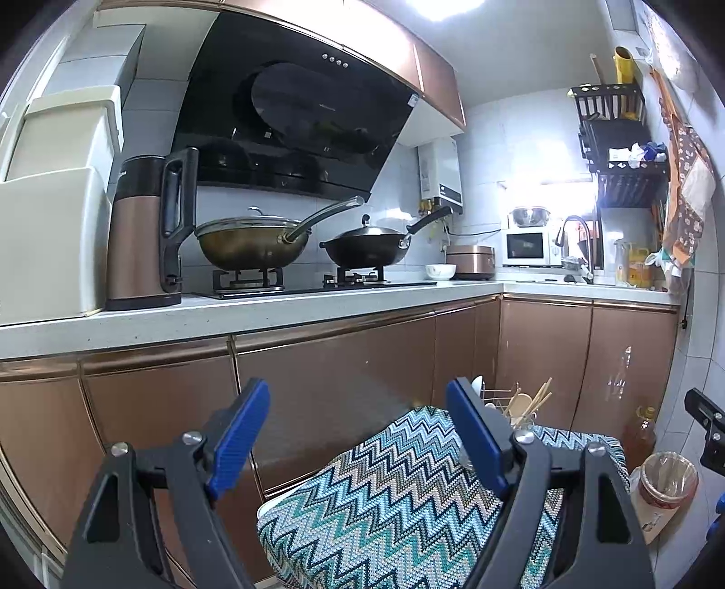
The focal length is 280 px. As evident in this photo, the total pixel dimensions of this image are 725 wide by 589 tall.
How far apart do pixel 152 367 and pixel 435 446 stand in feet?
1.88

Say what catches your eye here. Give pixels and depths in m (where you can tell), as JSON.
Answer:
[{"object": "bottle", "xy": [639, 435]}, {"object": "lined bin", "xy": [666, 490]}, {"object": "kettle", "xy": [145, 236], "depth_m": 0.334}, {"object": "counter", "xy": [227, 313], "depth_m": 0.385}]

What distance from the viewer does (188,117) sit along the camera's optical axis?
0.56 meters

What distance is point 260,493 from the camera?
0.43m

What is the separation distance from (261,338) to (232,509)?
350 millimetres

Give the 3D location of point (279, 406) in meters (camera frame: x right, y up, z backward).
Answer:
(-0.140, -0.178, -0.456)

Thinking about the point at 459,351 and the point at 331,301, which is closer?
the point at 331,301

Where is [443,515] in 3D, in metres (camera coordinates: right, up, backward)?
(0.138, -0.340, -0.339)

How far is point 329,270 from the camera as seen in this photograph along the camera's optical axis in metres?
1.22

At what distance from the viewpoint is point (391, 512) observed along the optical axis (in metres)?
0.36

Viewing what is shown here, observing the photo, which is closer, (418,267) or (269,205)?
(269,205)

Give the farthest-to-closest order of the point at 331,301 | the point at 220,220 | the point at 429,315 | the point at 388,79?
the point at 388,79, the point at 429,315, the point at 220,220, the point at 331,301

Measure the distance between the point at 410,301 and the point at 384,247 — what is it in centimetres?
28.1

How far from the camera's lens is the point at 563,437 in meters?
0.48

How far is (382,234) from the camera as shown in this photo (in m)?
0.87

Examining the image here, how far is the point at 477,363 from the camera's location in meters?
1.03

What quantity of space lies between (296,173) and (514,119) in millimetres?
1606

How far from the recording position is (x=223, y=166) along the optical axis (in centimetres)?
77.7
